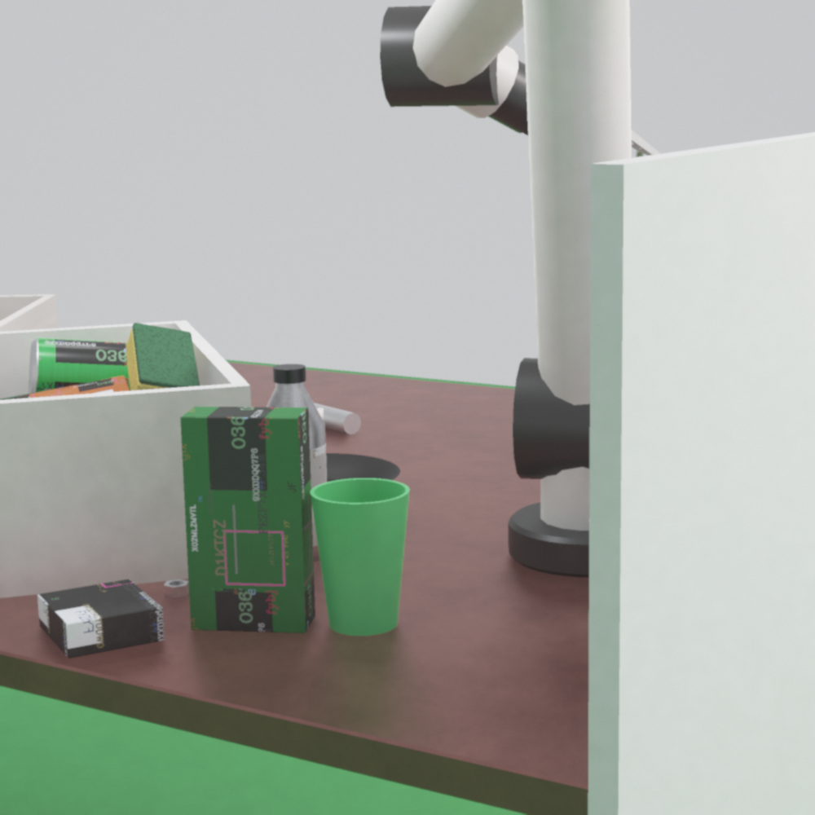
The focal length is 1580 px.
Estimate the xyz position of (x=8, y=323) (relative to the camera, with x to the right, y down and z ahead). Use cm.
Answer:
(-44.8, -9.4, 177.9)

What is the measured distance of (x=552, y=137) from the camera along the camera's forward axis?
1.28 meters

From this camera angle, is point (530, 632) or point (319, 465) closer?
point (530, 632)

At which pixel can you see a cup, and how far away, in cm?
(361, 552), 123.0 cm

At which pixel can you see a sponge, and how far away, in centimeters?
[160, 358], 152.6 centimeters

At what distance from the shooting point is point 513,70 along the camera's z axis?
1727 mm

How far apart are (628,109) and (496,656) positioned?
0.45 metres

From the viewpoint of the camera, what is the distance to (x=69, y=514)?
4.474 feet

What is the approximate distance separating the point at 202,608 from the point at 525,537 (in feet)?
1.00

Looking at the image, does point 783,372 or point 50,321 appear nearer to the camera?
point 783,372

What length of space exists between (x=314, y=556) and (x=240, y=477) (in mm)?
224

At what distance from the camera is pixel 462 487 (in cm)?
169.2

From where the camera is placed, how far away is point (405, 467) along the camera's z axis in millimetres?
1785

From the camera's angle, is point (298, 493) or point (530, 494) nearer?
point (298, 493)

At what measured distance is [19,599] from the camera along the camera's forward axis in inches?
53.42

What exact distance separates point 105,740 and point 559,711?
82.82 inches

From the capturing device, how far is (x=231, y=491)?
1244mm

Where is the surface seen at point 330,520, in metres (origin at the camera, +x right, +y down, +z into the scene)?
(-0.060, 0.088, 1.230)

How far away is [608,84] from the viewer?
49.44 inches
